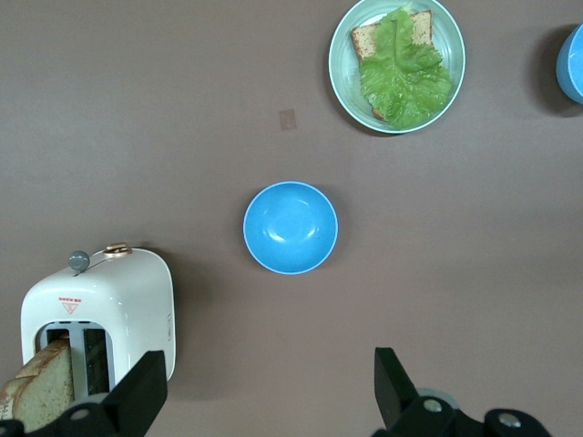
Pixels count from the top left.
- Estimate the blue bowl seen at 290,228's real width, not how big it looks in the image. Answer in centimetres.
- 13.8 centimetres
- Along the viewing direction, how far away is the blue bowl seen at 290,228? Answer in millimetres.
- 547 millimetres
